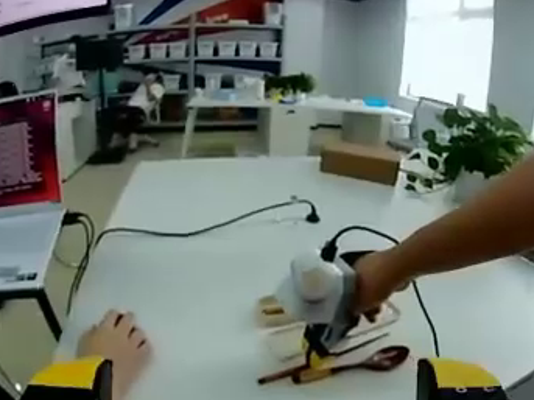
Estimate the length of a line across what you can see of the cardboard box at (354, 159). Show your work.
True span ≈ 29.0 cm
Opposite edges: (321, 152), (397, 168)
Span in the image = sqrt((397 - 321)^2 + (168 - 152)^2) = 78 px
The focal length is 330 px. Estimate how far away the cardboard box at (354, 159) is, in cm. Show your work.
Distance from the camera = focal length * true span / span in the image = 330 * 29.0 / 78 = 122.7 cm
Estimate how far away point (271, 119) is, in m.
3.194
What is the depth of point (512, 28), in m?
2.150
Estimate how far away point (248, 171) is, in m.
1.196
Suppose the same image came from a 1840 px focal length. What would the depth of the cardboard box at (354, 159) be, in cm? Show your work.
Distance from the camera = focal length * true span / span in the image = 1840 * 29.0 / 78 = 684.1 cm
